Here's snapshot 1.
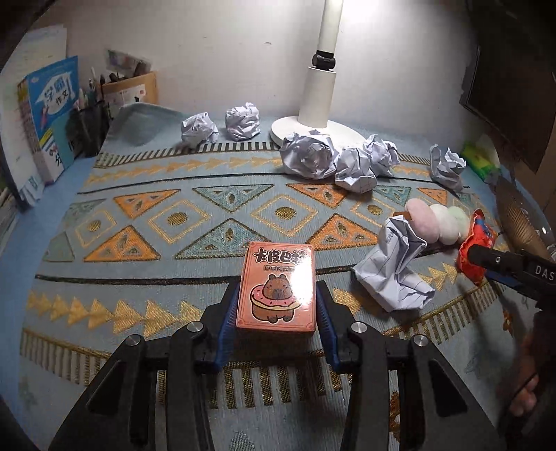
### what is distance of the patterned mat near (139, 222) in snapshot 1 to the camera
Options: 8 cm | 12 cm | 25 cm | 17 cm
17 cm

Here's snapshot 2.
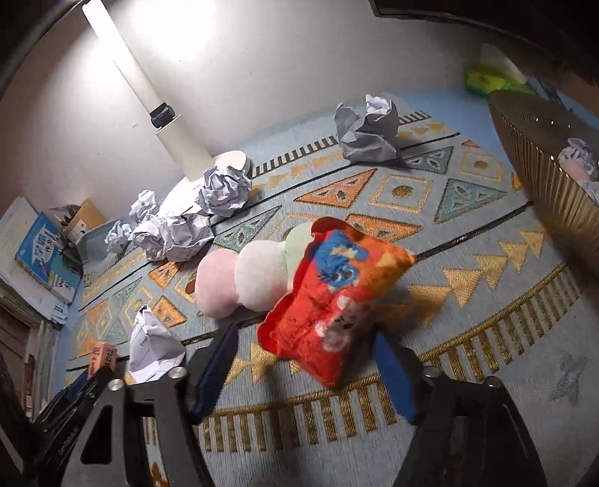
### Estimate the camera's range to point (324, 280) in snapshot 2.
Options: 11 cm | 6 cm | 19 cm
11 cm

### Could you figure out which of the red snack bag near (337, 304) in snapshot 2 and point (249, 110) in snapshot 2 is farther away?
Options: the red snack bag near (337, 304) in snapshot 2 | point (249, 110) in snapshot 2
point (249, 110) in snapshot 2

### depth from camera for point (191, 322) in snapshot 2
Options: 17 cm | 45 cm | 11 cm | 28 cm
17 cm

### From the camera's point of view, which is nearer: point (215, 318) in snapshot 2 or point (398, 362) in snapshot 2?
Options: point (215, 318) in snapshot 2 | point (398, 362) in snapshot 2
point (398, 362) in snapshot 2

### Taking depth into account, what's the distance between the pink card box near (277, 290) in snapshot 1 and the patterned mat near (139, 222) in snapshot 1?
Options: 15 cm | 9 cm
15 cm

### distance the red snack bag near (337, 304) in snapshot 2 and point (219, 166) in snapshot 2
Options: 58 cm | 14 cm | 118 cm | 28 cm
28 cm

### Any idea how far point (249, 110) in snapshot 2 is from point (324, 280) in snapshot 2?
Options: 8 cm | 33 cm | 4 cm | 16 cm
33 cm

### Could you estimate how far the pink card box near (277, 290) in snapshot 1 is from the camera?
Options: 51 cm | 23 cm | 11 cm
11 cm

